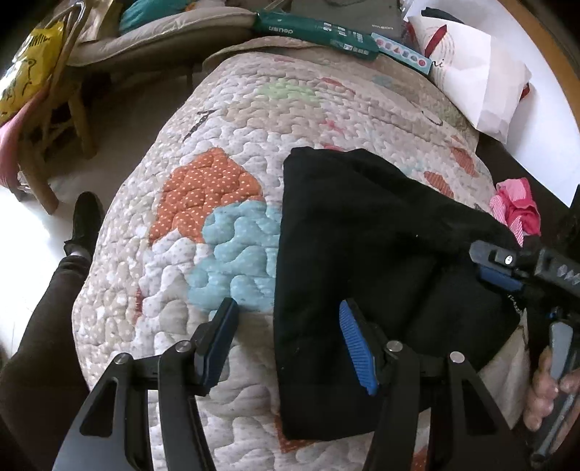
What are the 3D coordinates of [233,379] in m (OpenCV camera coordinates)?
(-0.030, 0.073, 0.102)

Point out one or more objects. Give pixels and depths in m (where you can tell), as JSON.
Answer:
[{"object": "wooden chair", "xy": [43, 144]}, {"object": "patchwork quilt", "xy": [203, 188], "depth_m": 0.159}, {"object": "white bag", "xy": [478, 83]}, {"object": "pink striped garment", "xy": [514, 210]}, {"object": "green box", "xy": [319, 32]}]

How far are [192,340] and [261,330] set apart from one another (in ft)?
0.154

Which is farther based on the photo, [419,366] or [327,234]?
[327,234]

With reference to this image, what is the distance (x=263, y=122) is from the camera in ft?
0.691

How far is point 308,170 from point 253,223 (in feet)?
0.184

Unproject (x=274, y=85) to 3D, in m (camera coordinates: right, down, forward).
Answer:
(-0.021, -0.233, 0.266)

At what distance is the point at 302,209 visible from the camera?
0.141 m

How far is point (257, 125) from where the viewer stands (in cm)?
20.6

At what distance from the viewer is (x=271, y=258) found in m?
0.142

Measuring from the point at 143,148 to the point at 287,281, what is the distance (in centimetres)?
72.9

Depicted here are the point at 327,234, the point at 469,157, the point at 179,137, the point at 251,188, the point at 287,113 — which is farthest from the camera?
the point at 469,157

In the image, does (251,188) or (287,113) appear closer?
(251,188)

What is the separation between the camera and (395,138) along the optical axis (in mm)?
294

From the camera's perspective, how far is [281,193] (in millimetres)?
170

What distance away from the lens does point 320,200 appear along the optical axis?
0.470 ft

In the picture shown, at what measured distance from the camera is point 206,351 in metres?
0.072

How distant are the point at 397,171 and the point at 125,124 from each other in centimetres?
95.3
